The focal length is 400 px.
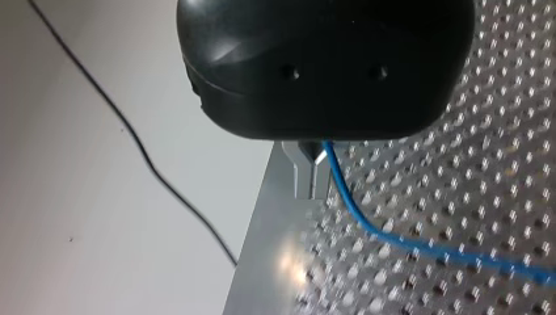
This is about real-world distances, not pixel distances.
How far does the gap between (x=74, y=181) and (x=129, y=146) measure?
22.2 centimetres

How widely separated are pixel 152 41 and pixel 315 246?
1.480 metres

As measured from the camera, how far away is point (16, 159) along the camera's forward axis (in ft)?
4.913

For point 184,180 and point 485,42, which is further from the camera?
point 184,180

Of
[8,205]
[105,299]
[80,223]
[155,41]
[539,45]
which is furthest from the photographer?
[155,41]

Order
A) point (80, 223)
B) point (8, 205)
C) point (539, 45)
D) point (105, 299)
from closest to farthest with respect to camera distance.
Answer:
point (539, 45) < point (105, 299) < point (80, 223) < point (8, 205)

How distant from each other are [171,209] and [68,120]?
2.110ft

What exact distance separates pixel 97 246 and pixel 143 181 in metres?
0.234

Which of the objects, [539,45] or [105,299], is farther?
[105,299]

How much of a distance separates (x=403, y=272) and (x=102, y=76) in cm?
155.9

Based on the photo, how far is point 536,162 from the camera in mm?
291

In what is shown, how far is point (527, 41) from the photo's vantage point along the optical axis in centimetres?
33.7

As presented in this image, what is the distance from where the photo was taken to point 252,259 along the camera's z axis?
322 mm

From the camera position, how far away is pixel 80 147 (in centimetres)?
142.4

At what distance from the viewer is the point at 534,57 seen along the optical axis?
1.081 feet

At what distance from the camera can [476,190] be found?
29.5 cm

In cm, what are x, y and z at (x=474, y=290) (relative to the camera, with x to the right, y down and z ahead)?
(12.8, 8.1, 26.7)

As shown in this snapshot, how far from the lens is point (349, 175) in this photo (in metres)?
0.330

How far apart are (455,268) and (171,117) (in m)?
1.222

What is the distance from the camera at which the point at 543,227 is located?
0.271 m

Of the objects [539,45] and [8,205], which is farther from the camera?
[8,205]

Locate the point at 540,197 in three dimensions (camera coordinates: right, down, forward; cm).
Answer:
(18.1, 1.9, 28.0)

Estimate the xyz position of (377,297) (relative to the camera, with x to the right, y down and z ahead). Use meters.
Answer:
(0.067, 0.090, 0.283)
